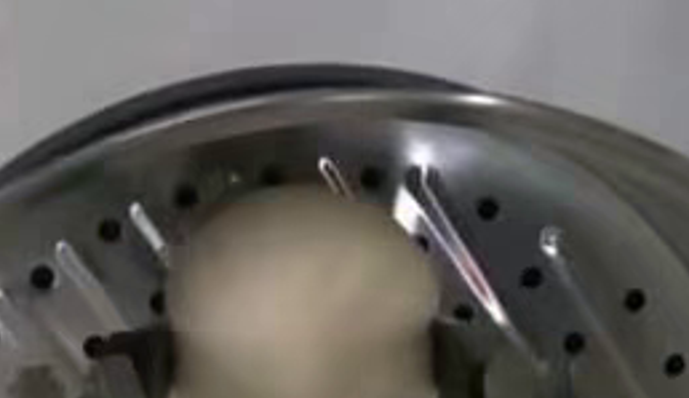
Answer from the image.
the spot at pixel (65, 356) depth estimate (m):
0.245
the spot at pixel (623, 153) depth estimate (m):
0.187
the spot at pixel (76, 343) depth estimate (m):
0.245
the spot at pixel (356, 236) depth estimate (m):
0.239
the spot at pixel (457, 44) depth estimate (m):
0.401
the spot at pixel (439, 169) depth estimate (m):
0.253
